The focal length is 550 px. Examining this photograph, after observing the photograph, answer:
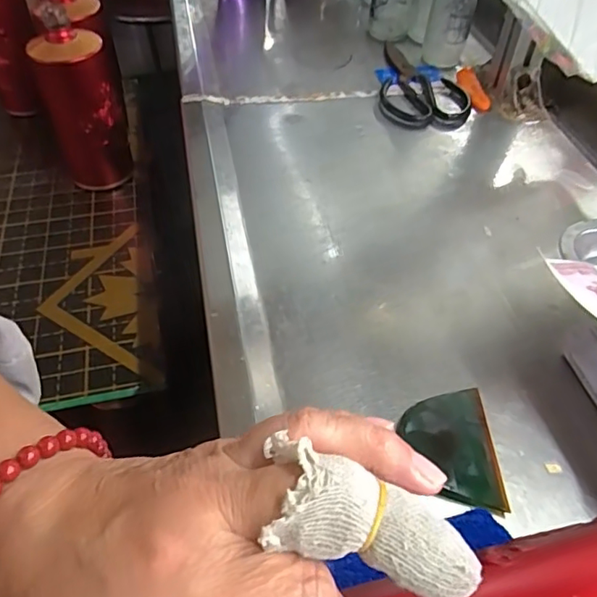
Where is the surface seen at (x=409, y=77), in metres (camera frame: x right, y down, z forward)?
(0.140, -0.277, 0.685)

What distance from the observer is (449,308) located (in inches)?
33.90

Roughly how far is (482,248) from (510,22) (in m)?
0.297

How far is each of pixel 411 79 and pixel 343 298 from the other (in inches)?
14.40

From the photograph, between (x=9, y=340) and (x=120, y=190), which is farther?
(x=120, y=190)

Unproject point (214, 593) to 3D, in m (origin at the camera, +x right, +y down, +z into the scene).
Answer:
(-0.022, 0.077, 0.143)

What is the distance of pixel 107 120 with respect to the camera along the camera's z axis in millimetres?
656

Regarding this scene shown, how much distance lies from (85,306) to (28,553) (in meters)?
0.452

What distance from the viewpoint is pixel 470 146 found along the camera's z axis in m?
0.695

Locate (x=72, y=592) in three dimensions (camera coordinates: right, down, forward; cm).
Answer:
(-6.4, 8.3, 15.4)

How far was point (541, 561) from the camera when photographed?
202mm

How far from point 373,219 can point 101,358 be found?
44.7cm

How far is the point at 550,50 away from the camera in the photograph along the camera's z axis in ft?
1.847

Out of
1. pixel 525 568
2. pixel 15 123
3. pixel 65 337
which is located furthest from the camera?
pixel 15 123

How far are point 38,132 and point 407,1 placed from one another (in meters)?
0.575

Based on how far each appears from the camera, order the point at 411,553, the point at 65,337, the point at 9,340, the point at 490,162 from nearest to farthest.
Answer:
the point at 411,553 < the point at 9,340 < the point at 65,337 < the point at 490,162

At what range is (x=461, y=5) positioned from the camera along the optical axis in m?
0.685

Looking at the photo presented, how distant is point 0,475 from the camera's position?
0.624ft

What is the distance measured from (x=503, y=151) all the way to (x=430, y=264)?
21.1 centimetres

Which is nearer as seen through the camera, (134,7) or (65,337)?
(65,337)

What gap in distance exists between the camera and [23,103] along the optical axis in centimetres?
82.0

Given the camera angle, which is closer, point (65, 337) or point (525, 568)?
point (525, 568)

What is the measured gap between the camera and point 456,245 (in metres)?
0.809
